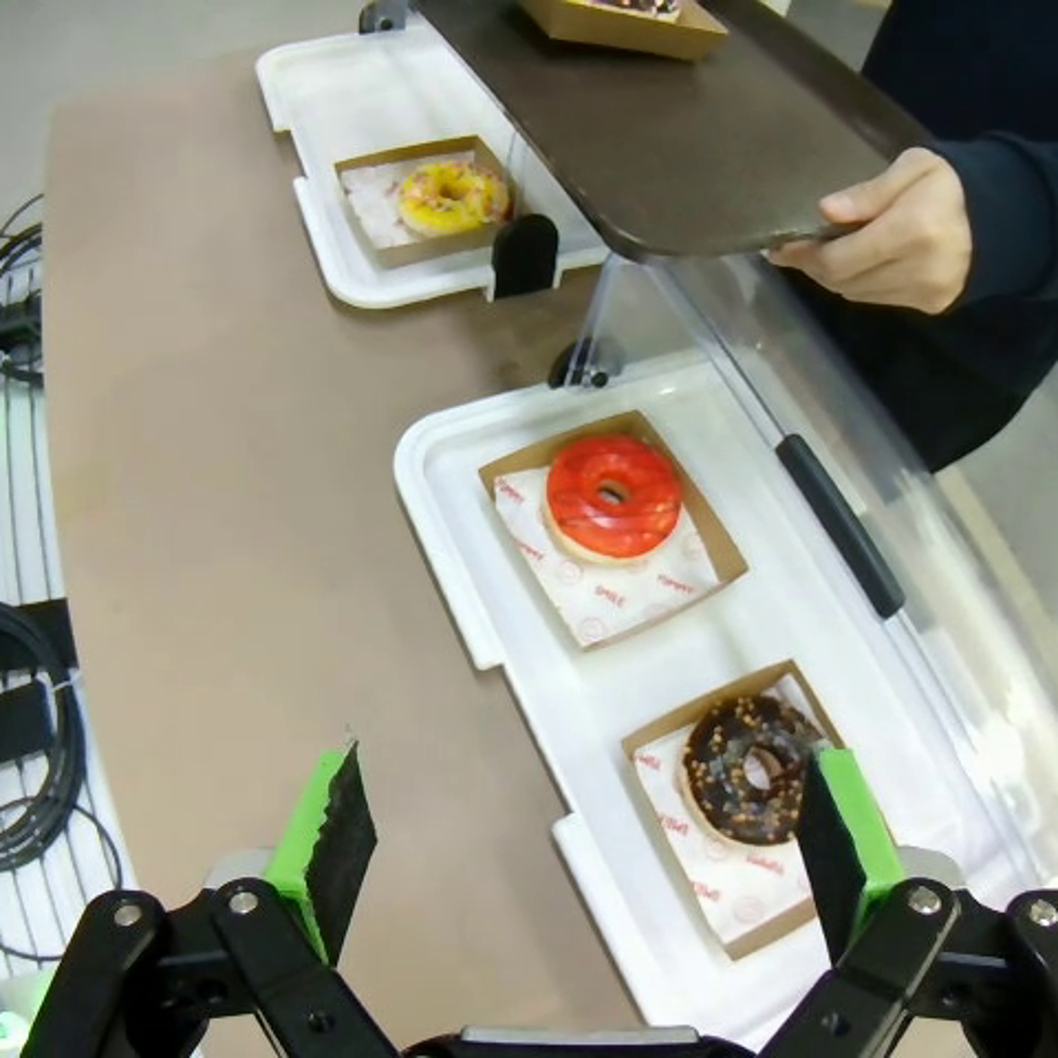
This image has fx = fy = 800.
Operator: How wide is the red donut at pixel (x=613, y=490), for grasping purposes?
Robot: approximately 8.9 centimeters
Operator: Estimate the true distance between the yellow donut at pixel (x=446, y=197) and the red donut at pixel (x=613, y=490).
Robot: approximately 32.1 centimeters
